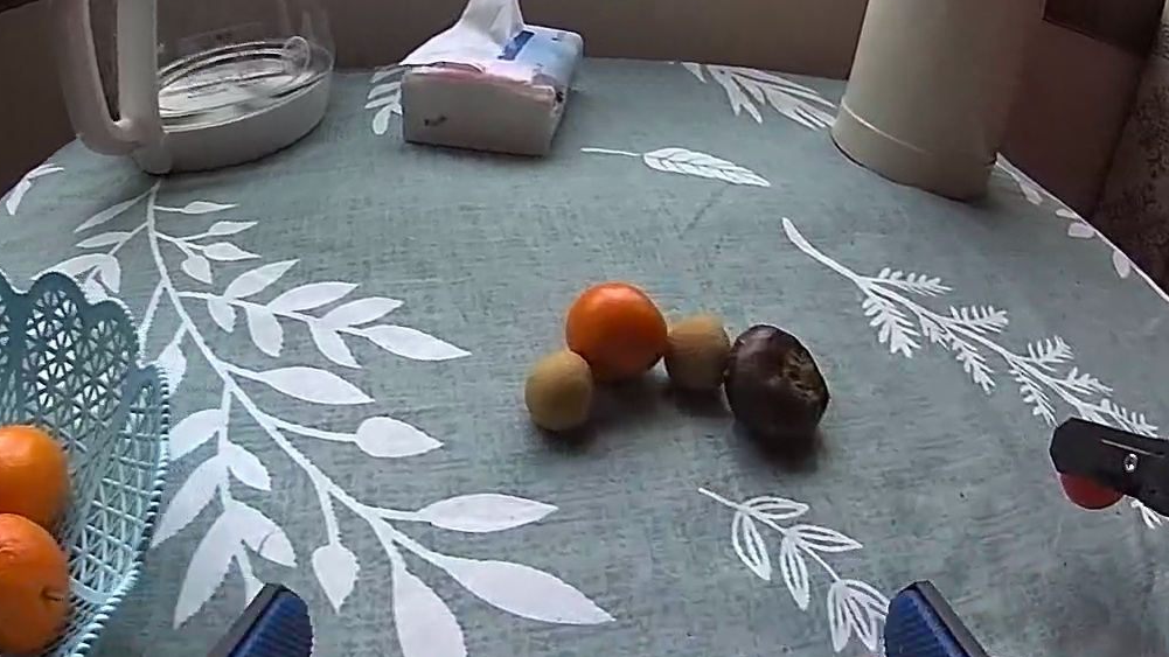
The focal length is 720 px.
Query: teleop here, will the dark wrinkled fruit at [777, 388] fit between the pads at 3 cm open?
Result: no
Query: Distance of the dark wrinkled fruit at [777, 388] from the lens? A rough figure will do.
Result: 0.24 m
